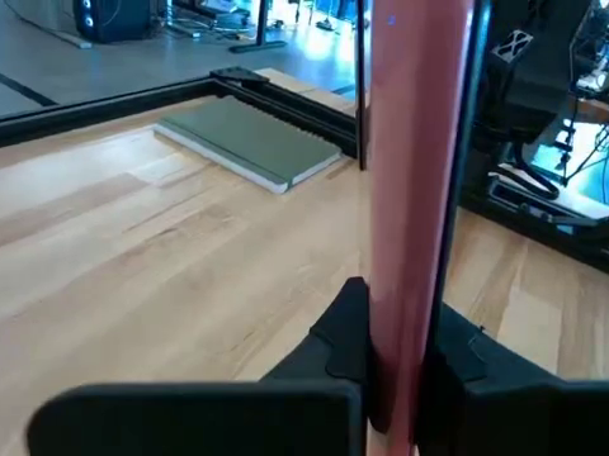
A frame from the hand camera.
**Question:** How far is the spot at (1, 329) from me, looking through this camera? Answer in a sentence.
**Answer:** It's 25.5 centimeters away.

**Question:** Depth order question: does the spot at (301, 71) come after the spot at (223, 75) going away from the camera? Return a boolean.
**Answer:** True

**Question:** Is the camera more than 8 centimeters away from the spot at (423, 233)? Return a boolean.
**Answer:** False

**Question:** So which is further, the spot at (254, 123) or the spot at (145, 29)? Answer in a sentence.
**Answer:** The spot at (145, 29) is farther.

